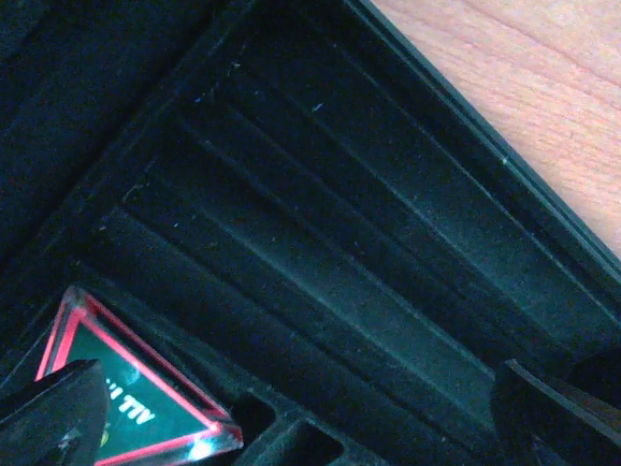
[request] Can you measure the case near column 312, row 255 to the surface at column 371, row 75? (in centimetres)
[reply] About 6.0 centimeters.
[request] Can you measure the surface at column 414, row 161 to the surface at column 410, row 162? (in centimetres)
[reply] About 0.1 centimeters.
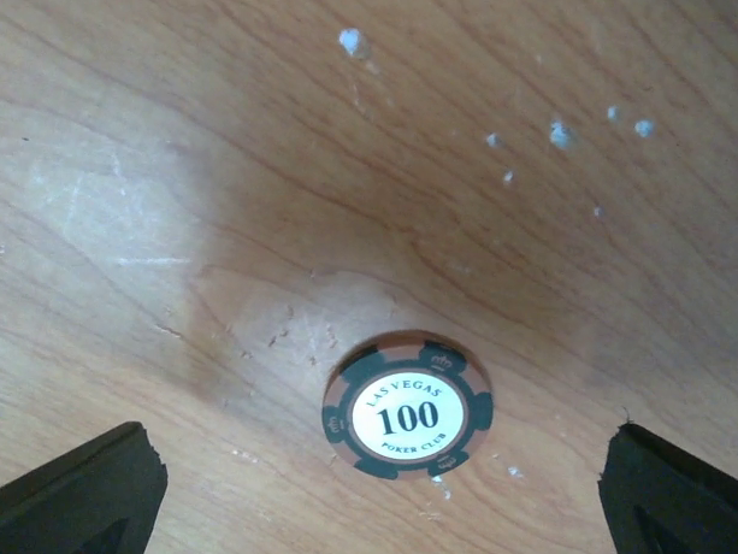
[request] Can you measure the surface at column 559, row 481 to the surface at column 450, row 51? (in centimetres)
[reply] About 10.6 centimeters.
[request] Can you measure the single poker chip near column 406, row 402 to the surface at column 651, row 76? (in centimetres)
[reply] About 8.1 centimeters.
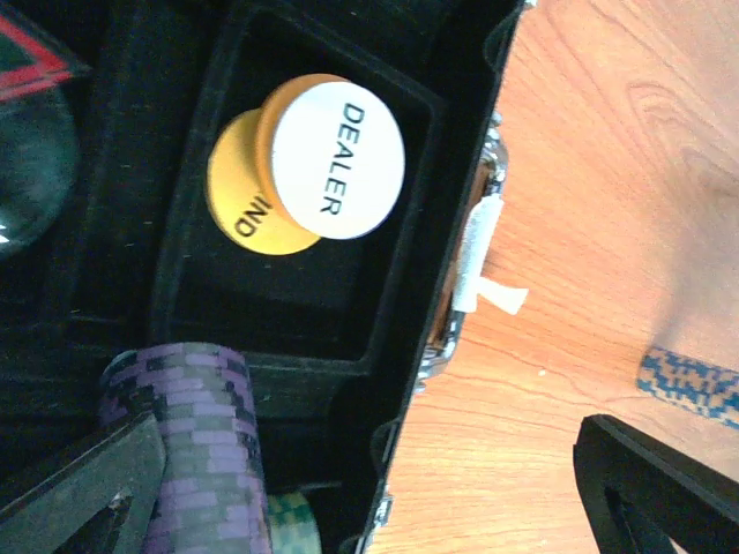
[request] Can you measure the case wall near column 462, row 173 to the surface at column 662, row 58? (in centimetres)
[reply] About 22.1 centimeters.
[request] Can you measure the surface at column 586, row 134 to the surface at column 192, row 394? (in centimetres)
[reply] About 24.4 centimeters.
